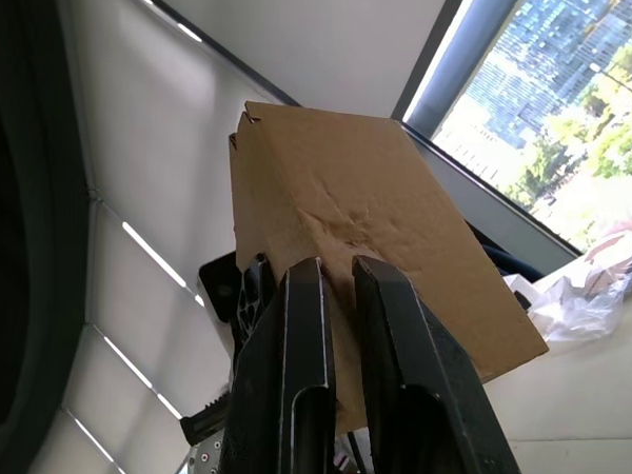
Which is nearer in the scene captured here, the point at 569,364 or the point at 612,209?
the point at 569,364

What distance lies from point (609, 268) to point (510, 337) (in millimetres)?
480

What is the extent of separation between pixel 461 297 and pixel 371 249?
1.22 inches

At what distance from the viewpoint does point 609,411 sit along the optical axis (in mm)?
371

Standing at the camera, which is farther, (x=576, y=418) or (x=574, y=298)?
(x=574, y=298)

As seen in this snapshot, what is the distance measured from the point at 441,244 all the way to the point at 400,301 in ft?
0.211

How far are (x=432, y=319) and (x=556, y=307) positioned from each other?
584 mm

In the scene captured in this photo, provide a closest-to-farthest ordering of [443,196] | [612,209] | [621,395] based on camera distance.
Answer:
[443,196]
[621,395]
[612,209]

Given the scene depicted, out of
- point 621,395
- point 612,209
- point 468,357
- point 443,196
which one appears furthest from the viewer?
point 612,209

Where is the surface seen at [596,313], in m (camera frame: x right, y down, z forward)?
(0.324, 0.088, 0.473)

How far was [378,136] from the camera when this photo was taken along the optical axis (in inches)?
6.29

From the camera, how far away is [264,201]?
0.134 m

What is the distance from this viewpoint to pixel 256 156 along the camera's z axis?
13.5 cm

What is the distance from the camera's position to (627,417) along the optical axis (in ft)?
1.141

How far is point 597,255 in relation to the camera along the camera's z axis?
1.771ft

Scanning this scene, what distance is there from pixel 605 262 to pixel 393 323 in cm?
56.0

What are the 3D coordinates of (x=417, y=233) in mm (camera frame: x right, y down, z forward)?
(32, -1, 133)

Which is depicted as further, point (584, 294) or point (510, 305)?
point (584, 294)

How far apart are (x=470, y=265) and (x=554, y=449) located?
1.239 ft

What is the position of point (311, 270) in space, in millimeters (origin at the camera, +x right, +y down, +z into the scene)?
(-1, 7, 90)

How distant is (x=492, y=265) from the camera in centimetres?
13.7

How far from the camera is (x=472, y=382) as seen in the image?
6.4cm

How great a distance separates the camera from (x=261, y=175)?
13.3cm
